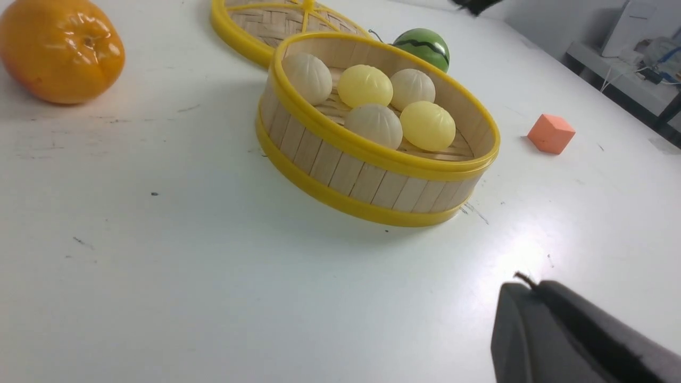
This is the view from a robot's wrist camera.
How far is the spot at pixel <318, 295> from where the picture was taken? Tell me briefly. The estimated depth of the spot at pixel <318, 295> from the camera is 12.3 in.
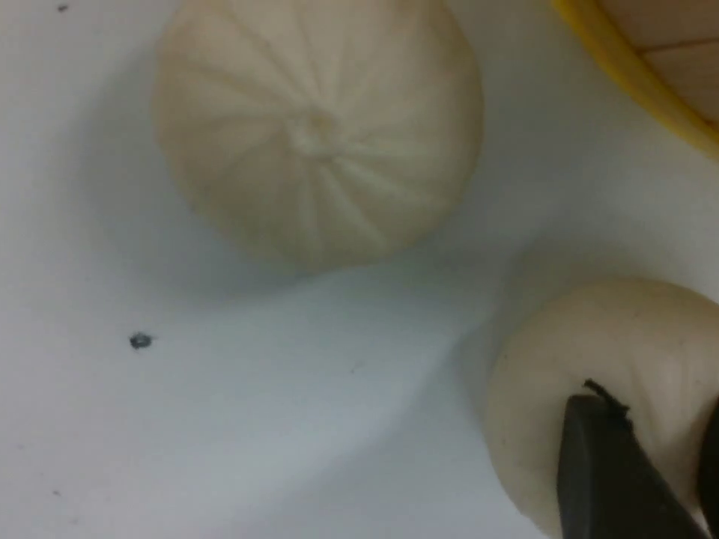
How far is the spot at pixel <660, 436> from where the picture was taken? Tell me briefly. The estimated depth of the spot at pixel <660, 436> from the camera is 4.2 in.
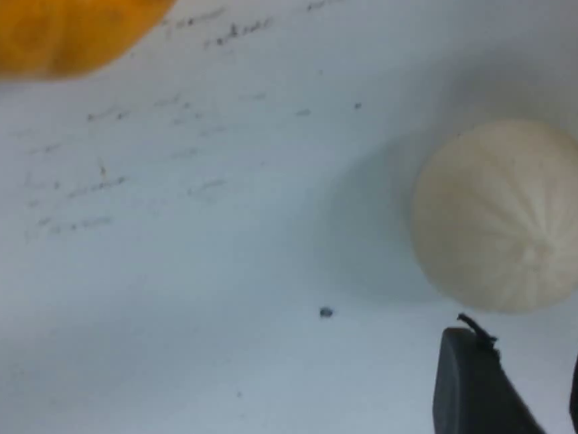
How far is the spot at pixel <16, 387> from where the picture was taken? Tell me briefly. The estimated depth of the spot at pixel <16, 387> from the camera is 7.6 in.
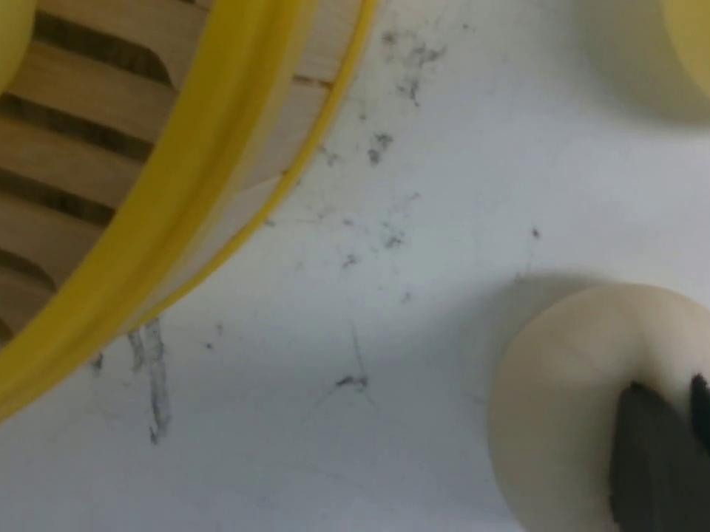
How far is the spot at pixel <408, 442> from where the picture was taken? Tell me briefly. The estimated depth of the spot at pixel <408, 442> from the camera is 6.0 in.
